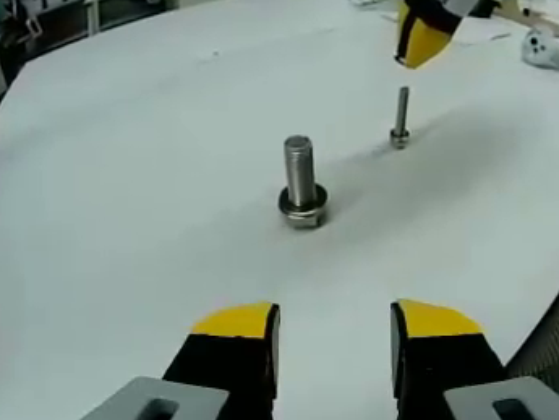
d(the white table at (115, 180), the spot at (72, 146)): 128mm.
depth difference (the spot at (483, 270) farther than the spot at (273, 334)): 113mm.
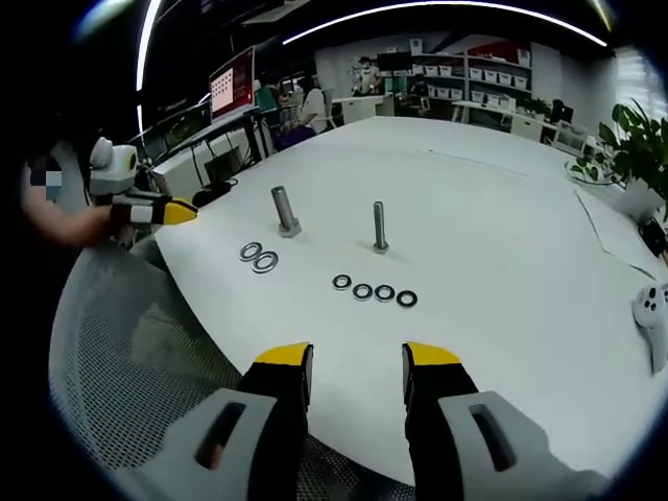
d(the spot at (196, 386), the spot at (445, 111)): 5402mm.
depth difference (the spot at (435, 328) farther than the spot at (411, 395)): 93mm.
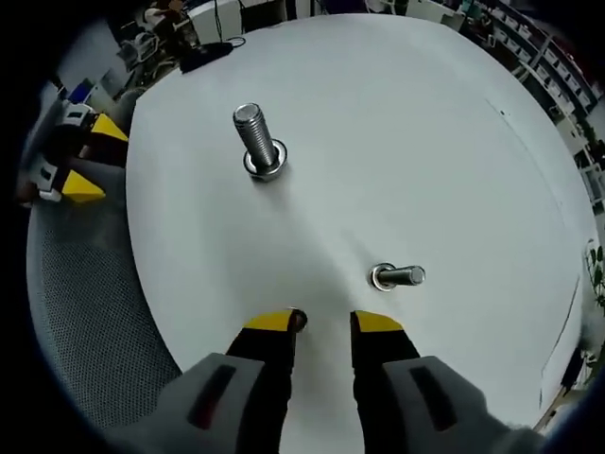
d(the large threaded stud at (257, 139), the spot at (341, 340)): 153mm.
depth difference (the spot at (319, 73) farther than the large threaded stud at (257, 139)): 84mm.
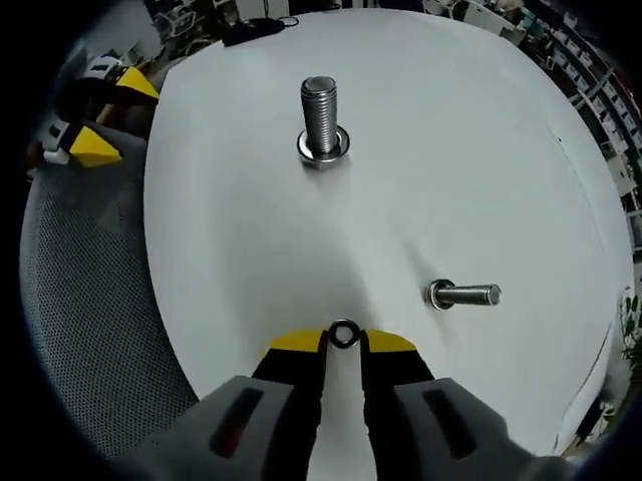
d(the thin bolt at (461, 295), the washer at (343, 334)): 73mm.
